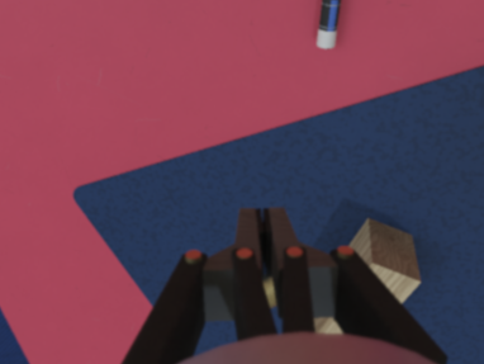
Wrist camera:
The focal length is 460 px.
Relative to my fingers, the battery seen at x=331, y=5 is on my right.
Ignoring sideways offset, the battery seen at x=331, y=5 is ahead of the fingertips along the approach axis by 11 cm.
